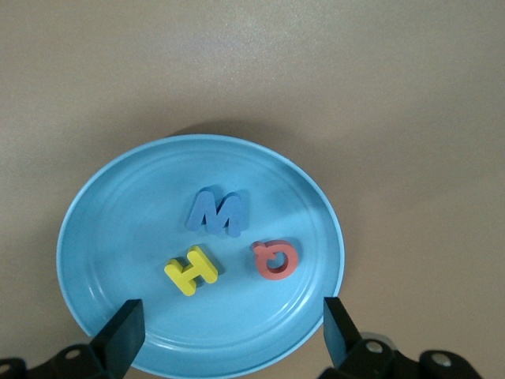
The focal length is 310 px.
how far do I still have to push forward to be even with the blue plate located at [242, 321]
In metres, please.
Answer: 0.084 m ahead.
